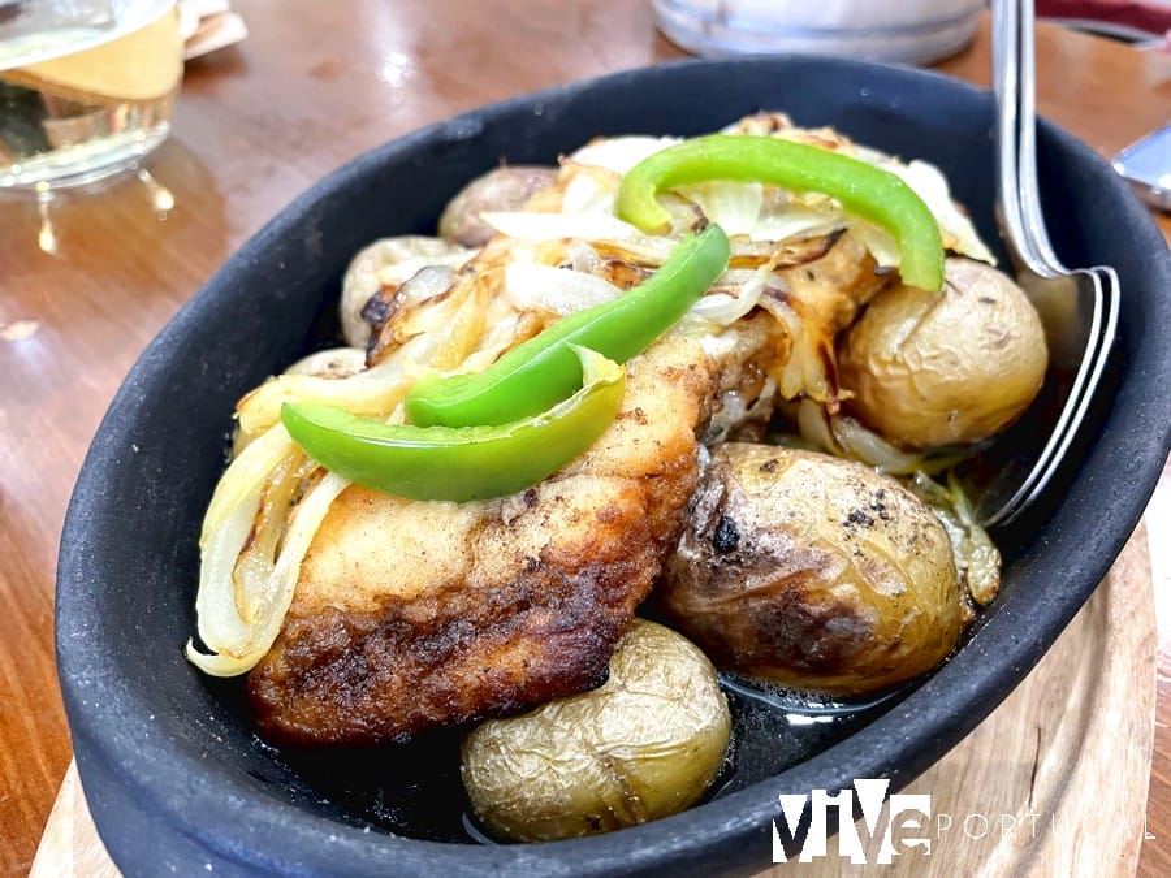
(1) Judging by the image, how wide do you think the roasted potato near (813, 572) is? Use a full sentence.
Solution: For the roasted potato near (813, 572), the width is 1.8 in.
(2) Depth of the green bell pepper strip near (461, 445) from the viewer? Use a full sentence.
Solution: The distance from the camera to the green bell pepper strip near (461, 445) is 10.1 in.
(3) Camera-to-sliced onion near (267, 605) range? Use a full sentence.
Solution: Seen from the camera, the sliced onion near (267, 605) lies at a depth of 10.7 in.
(4) How far should the jaws open to grab the green bell pepper strip near (461, 445)? Use a full sentence.
Solution: The span of the green bell pepper strip near (461, 445) from edge to edge is 0.5 in.
